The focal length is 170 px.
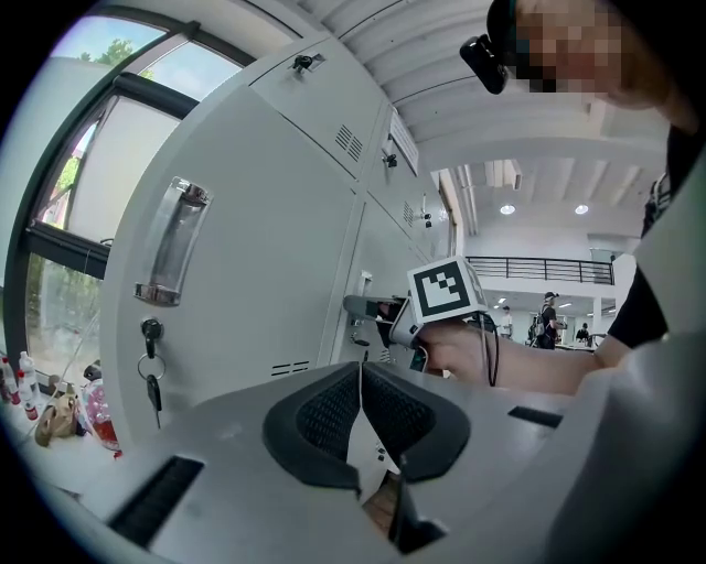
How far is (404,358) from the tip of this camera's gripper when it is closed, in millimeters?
113

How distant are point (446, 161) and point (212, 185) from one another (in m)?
1.92

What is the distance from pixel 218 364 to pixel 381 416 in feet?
0.56

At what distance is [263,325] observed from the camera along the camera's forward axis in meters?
0.18

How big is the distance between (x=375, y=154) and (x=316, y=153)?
20.5 centimetres

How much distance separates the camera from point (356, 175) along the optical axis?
308 mm

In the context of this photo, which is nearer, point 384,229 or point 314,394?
point 314,394

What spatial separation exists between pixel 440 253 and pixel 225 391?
948 millimetres

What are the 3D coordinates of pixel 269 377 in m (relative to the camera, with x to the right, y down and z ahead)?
(-0.114, 0.127, 0.189)

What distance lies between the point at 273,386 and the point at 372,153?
0.46 metres

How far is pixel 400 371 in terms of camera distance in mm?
92

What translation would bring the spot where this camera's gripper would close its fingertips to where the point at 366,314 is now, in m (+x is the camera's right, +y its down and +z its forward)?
(0.008, -0.004, 0.135)

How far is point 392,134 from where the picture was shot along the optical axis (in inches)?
15.91

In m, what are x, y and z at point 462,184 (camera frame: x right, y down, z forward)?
(3.142, -2.871, 4.017)

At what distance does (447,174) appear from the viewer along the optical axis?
3.65 m

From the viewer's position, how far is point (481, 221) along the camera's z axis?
17.252 feet

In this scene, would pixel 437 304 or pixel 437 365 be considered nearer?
pixel 437 304

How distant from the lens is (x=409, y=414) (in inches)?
2.53

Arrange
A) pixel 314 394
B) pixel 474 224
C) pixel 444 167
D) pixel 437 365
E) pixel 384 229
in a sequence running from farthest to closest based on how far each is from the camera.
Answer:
1. pixel 474 224
2. pixel 444 167
3. pixel 384 229
4. pixel 437 365
5. pixel 314 394

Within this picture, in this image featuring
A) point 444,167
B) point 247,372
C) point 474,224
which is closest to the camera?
point 247,372

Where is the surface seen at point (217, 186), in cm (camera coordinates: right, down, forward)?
(-13.6, -9.4, 12.4)

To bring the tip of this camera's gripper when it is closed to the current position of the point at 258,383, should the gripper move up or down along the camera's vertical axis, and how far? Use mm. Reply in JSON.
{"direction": "down", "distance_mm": 77}

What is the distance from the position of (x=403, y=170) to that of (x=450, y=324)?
0.51 metres

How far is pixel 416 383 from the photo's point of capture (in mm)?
76

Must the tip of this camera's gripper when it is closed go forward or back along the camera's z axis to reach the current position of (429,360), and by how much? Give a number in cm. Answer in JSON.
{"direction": "forward", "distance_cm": 8.1}

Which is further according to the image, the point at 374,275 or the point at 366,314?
the point at 374,275

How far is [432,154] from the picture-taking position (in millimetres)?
1314
